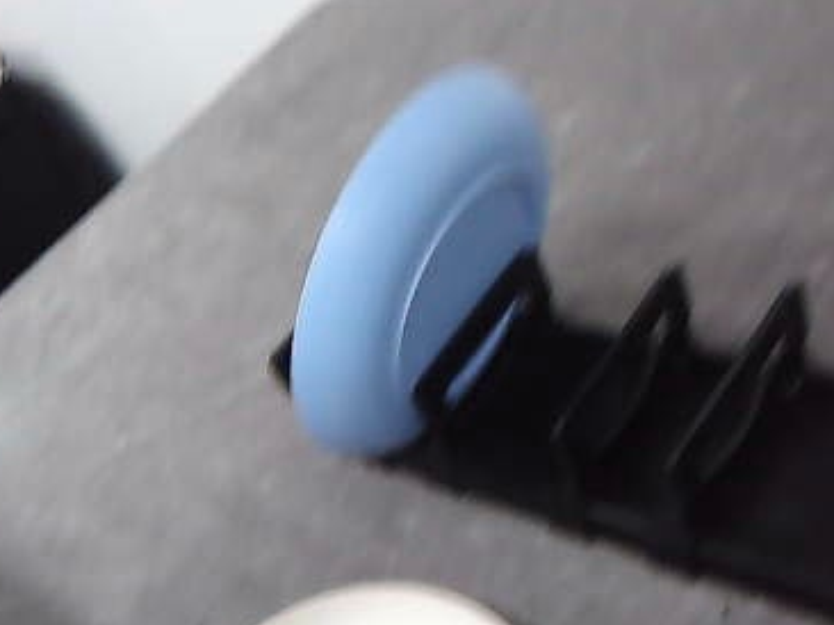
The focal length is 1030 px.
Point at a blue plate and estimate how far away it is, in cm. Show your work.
Position in the image: (445, 199)
Edges: (308, 430), (517, 90)
Size in pixels = √((517 − 308)² + (430 − 90)²) = 399 px
Actual size ≈ 17.9 cm
Depth = focal length × actual size / size in pixels = 1030 × 17.9 / 399 = 46.2 cm
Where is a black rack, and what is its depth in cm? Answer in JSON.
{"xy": [773, 473], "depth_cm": 45.1}
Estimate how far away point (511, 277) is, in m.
0.51
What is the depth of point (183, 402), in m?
0.69
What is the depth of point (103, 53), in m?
1.51
